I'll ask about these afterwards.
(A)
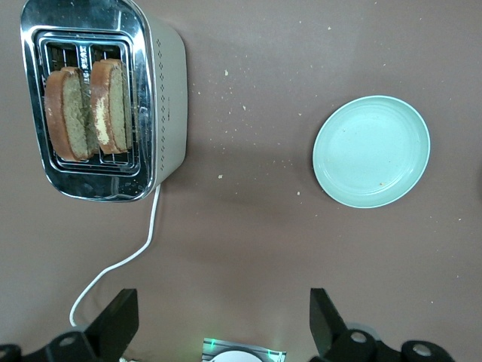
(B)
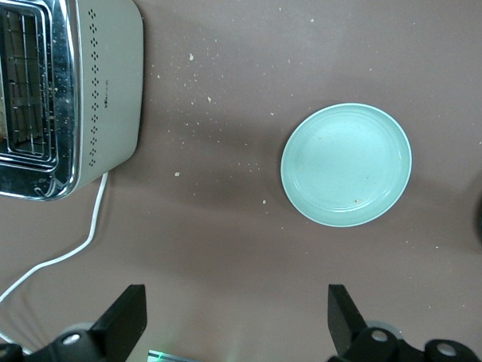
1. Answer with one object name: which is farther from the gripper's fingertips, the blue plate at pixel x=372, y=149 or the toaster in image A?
blue plate
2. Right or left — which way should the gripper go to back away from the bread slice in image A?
right
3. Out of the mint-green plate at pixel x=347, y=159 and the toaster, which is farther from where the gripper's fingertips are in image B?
mint-green plate
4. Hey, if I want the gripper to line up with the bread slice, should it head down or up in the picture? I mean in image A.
up
